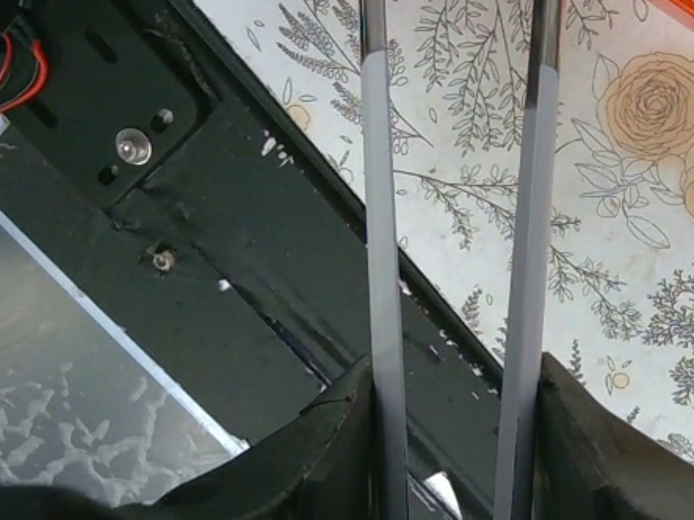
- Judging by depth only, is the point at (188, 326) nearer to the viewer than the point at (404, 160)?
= No.
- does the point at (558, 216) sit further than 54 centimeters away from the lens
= No.
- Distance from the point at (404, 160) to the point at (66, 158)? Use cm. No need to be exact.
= 14
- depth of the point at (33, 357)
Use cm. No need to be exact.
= 35
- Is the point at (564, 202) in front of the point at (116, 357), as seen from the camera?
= Yes.
